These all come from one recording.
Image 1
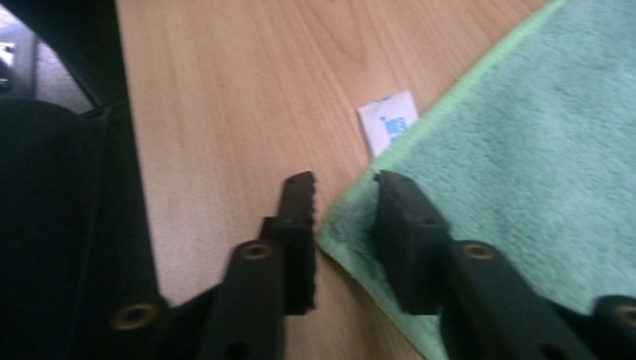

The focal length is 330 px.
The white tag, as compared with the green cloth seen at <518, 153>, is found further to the left in the image.
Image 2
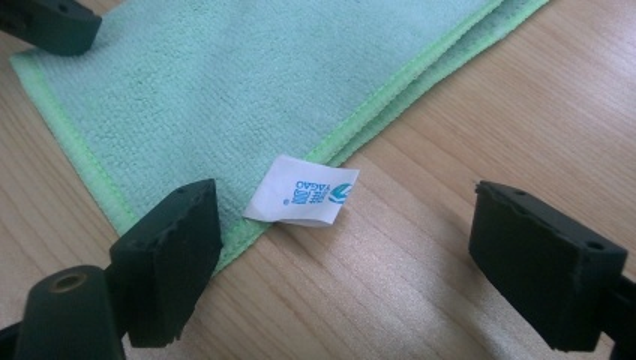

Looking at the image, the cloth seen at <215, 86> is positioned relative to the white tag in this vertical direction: up.
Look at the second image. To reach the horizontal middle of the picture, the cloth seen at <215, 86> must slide right.
